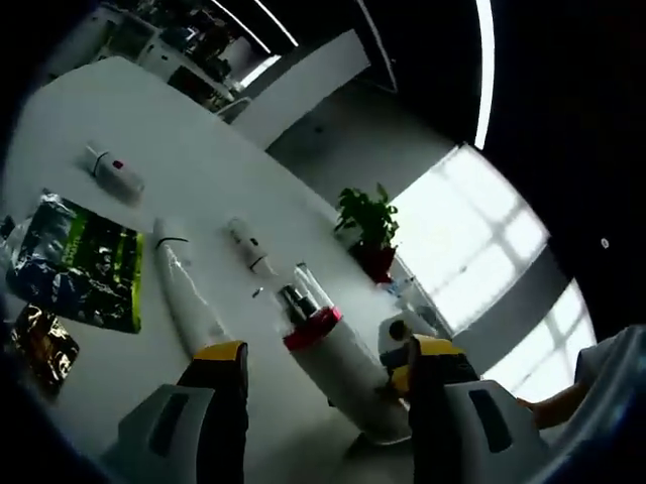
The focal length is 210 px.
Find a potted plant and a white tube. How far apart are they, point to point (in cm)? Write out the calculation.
Potted plant: pixel (366, 216), depth ≈ 102.7 cm
White tube: pixel (198, 325), depth ≈ 16.6 cm
Offset in the image plane ≈ 37.5 cm
Depth offset = 102.7 − 16.6 = 86.1 cm
Straight-line distance = √(offset in the image plane² + depth offset²) = √(37.5² + 86.1²) = 93.9 cm
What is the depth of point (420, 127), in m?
2.533
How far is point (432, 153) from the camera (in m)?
2.417
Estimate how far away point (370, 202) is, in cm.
105.1
